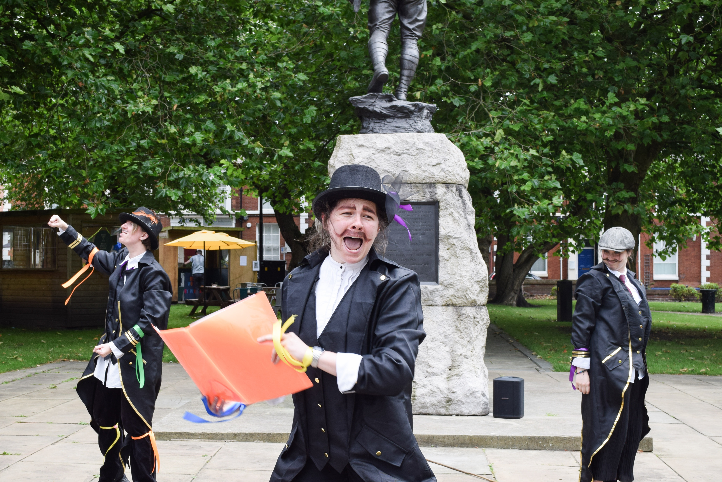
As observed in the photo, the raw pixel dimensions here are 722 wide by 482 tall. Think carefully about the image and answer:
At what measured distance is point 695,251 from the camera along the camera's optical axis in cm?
4236

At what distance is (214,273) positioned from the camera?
28561 mm

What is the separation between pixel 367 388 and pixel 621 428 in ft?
10.3

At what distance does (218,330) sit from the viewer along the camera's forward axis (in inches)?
92.6

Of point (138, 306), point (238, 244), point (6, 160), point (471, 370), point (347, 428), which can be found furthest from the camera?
point (238, 244)

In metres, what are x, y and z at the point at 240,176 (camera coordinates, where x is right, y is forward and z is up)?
(-2.13, 13.27, 1.13)

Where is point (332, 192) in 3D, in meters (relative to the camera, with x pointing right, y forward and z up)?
(-0.10, 2.61, 0.17)

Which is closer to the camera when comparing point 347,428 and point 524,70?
point 347,428

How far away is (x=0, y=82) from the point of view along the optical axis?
42.2 feet

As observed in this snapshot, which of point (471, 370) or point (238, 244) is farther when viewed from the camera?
point (238, 244)

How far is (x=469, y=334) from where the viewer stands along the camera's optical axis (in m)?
7.54

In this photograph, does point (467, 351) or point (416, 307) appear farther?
point (467, 351)

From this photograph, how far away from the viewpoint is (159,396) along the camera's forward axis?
8.70m

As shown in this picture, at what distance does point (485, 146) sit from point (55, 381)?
737cm

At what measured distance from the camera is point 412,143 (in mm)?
7692

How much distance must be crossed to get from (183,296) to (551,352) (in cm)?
1815

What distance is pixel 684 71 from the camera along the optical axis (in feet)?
46.8

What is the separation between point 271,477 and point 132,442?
2.54 meters

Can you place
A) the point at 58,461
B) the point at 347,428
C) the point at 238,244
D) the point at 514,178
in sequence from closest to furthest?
the point at 347,428, the point at 58,461, the point at 514,178, the point at 238,244

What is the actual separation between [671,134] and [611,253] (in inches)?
430

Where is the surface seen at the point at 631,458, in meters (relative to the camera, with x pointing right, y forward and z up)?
(1.79, 5.03, -1.44)

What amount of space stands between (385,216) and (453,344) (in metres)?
4.98

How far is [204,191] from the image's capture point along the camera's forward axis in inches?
640
